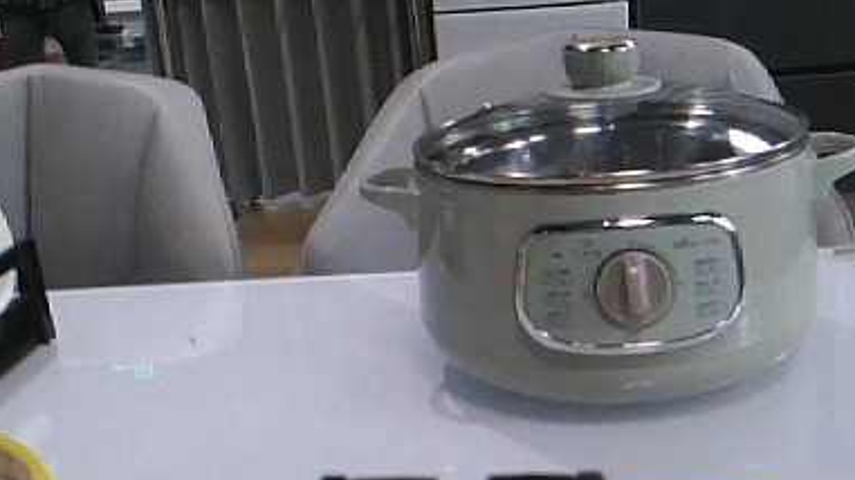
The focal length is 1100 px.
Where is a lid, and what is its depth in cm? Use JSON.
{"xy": [604, 144], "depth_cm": 64.4}
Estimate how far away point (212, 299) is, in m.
0.882
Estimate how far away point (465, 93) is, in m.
1.054
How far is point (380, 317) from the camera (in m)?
0.811
